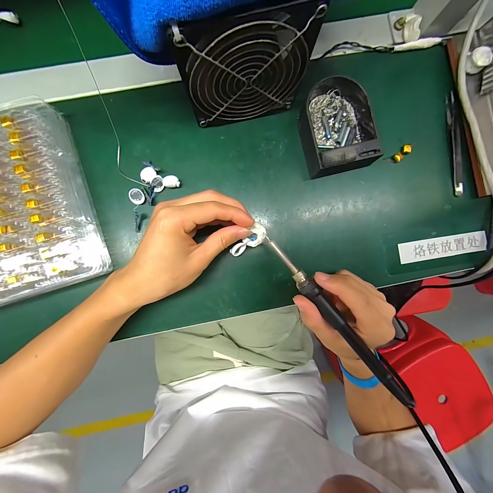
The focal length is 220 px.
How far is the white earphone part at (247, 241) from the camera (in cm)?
24.9
